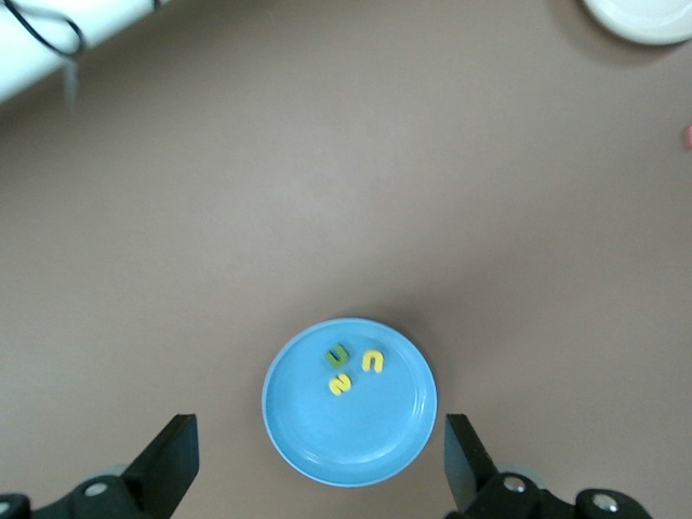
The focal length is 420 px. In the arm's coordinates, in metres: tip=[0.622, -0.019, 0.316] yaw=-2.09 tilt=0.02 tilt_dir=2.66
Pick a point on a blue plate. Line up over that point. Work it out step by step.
Blue plate: pixel (357, 437)
Going straight down, the gripper lands at: (340, 288)
Offset right in the picture ≈ 0.017 m
Offset up in the picture ≈ -0.178 m
Picture right, in the arm's axes = (cos(yaw), sin(yaw)) = (cos(-2.09), sin(-2.09)) = (-0.496, -0.868)
Picture up, in the arm's axes = (-sin(yaw), cos(yaw)) = (0.868, -0.496)
Move = offset right · picture right + offset up · picture up = 0.017 · (-0.496, -0.868) + (-0.178) · (0.868, -0.496) = (-0.163, 0.074) m
New position = tip + move = (0.622, -0.019) + (-0.163, 0.074) = (0.459, 0.055) m
Length of the move = √((-0.163)² + 0.074²) = 0.179 m
Lined up before moving (within 0.02 m)? 0.179 ≥ 0.02, so no
